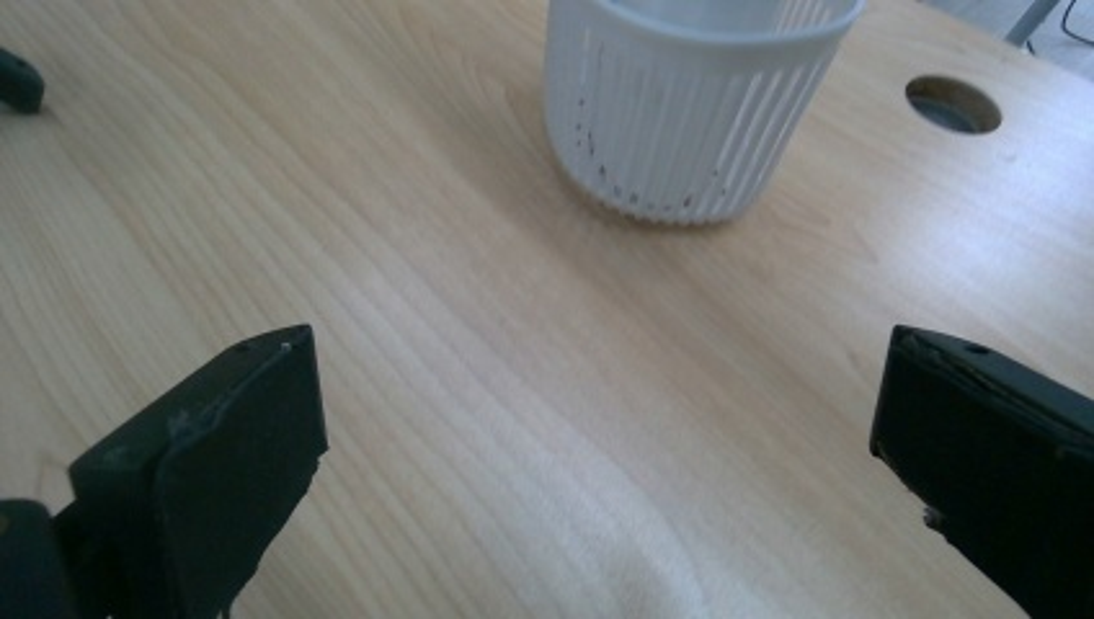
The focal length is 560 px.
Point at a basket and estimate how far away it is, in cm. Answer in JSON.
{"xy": [692, 117], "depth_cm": 18.6}
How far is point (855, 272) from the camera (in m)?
0.234
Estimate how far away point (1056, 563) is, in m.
0.061
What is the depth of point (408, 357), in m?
0.202
